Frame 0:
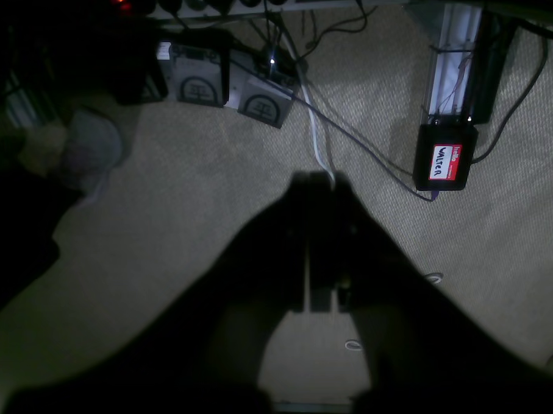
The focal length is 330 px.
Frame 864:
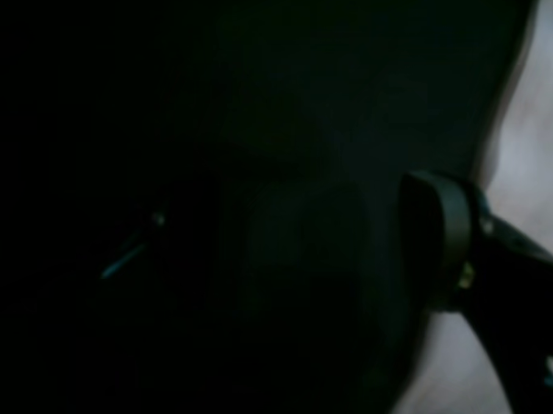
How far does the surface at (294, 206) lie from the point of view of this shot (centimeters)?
15

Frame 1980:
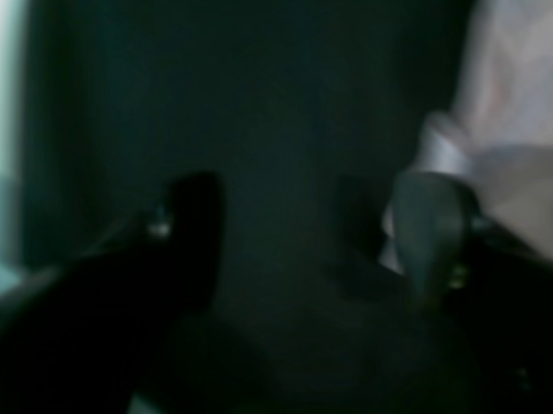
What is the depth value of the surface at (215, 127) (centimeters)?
25

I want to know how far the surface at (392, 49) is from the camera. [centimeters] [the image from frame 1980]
17

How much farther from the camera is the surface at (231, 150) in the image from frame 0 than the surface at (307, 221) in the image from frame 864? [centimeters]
36

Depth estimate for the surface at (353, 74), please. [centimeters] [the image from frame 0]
42

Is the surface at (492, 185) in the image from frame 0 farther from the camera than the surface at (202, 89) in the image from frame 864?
yep

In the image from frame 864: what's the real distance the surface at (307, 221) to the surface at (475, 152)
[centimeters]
8

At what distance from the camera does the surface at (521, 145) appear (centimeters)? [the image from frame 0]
40

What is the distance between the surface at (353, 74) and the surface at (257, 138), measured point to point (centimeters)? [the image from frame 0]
16

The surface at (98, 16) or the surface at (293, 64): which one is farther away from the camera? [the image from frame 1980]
surface at (98, 16)

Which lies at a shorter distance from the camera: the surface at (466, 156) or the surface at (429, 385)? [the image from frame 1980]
surface at (466, 156)

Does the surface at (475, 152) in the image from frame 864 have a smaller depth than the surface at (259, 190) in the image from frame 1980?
yep

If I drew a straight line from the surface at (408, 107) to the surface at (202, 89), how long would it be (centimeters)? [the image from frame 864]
9

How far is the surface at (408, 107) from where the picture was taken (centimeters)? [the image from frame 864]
14

